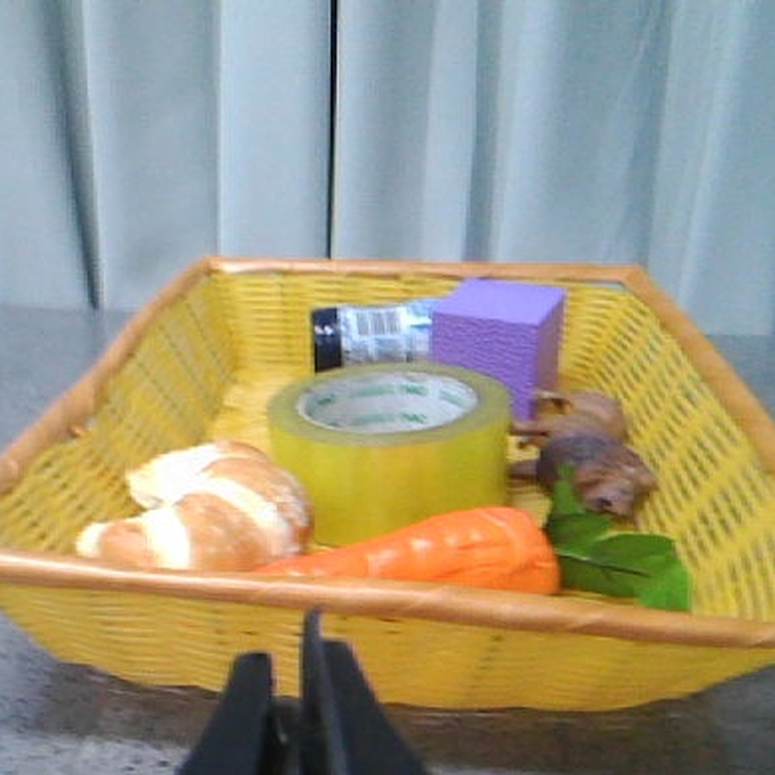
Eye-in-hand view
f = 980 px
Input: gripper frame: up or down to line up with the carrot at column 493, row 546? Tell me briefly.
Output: The gripper should go down.
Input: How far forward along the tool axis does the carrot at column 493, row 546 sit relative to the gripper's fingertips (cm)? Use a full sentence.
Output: The carrot at column 493, row 546 lies ahead of the gripper tips, along the gripper axis, by 22.7 cm.
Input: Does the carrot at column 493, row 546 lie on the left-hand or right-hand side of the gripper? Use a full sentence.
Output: The carrot at column 493, row 546 is positioned to the gripper's right.
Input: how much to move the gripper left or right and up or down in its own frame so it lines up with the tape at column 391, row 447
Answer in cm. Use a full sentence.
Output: It's 4.2 cm to the right and 6.8 cm down in the gripper's frame.
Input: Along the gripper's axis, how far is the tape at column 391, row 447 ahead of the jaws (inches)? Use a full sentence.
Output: The axial distance from the jaws to the tape at column 391, row 447 is 11.1 in.
